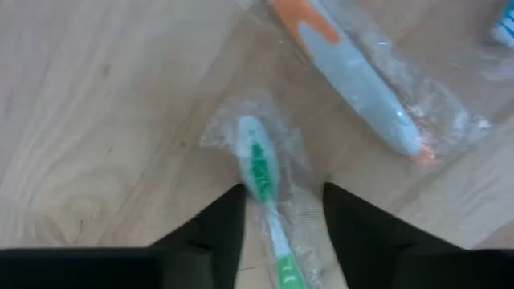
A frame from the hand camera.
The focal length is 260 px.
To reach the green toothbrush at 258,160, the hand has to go left.
